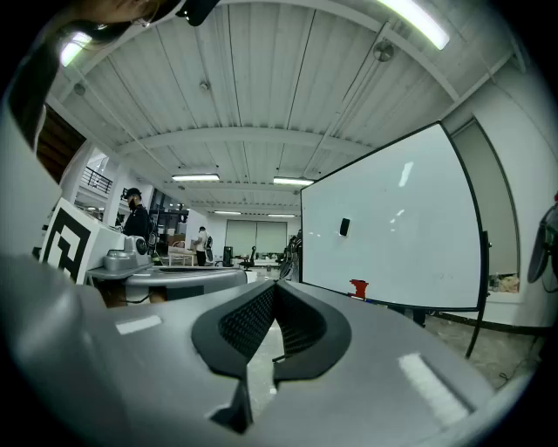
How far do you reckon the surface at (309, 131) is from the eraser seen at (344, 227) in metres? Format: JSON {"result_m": 1.63}
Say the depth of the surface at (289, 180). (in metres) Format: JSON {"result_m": 2.46}
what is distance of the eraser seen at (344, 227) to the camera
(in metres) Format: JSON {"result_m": 0.75}
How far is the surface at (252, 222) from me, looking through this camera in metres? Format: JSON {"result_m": 4.11}
